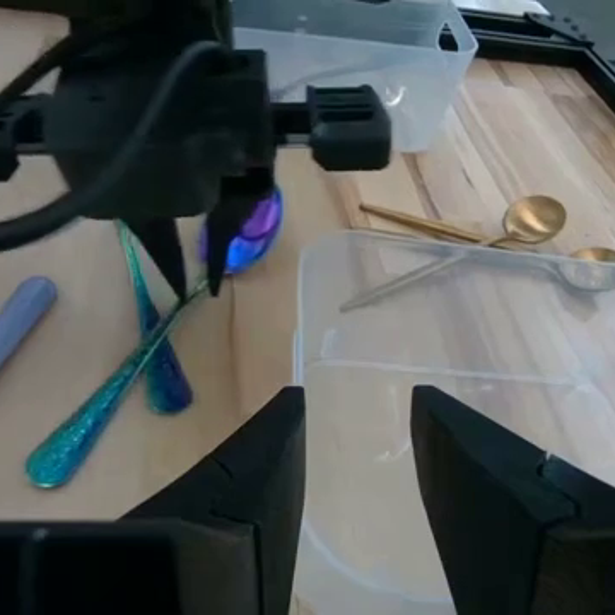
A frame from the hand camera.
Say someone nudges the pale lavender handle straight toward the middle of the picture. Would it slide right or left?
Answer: right
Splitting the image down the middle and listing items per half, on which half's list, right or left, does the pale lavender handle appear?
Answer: left
